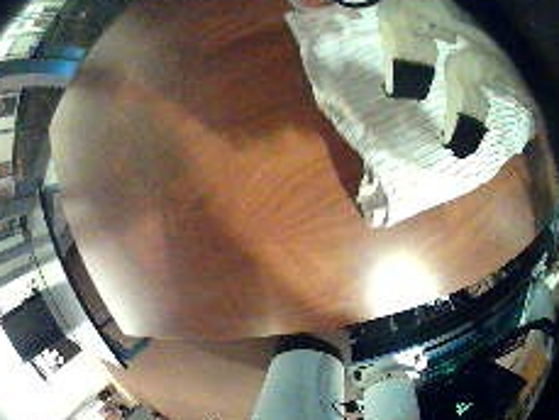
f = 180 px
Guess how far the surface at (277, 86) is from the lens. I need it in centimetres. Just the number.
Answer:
14.8
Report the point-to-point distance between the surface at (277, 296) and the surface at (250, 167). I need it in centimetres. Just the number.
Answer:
13.0
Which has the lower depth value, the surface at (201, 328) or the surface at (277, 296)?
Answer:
surface at (277, 296)
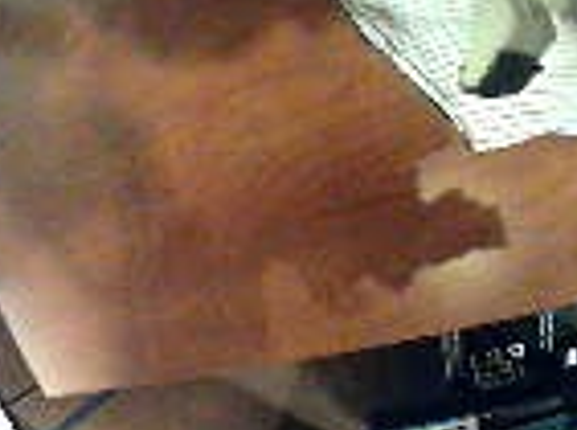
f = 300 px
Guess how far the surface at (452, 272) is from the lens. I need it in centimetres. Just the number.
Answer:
22.0
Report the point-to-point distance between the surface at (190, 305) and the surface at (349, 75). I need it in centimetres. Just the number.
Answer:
22.6
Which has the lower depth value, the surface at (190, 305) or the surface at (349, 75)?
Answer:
surface at (349, 75)
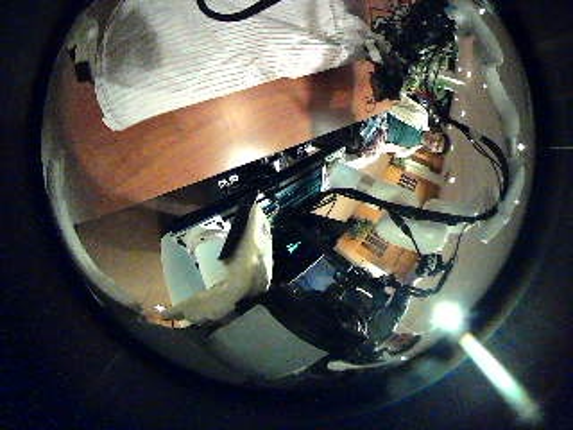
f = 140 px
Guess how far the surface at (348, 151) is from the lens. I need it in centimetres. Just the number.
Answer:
87.9
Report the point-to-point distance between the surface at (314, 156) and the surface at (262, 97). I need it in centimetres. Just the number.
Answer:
30.0
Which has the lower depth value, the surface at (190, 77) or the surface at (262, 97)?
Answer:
surface at (190, 77)
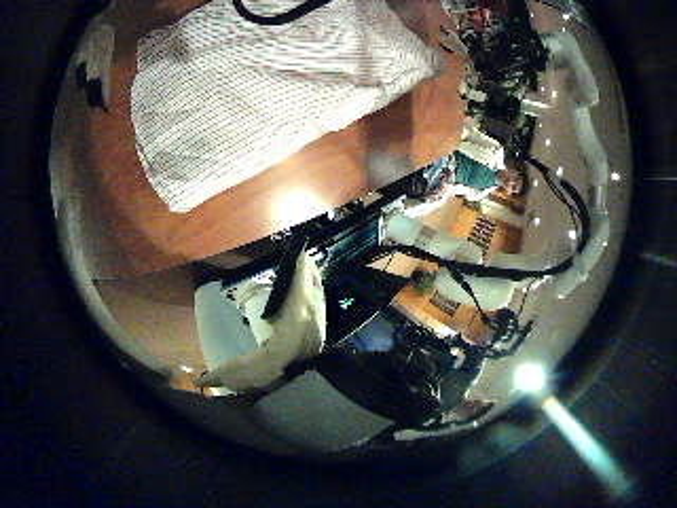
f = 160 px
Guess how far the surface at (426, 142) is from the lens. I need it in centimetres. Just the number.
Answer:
44.3
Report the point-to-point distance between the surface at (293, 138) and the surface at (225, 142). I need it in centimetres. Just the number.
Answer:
7.8
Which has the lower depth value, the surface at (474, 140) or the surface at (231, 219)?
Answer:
surface at (231, 219)
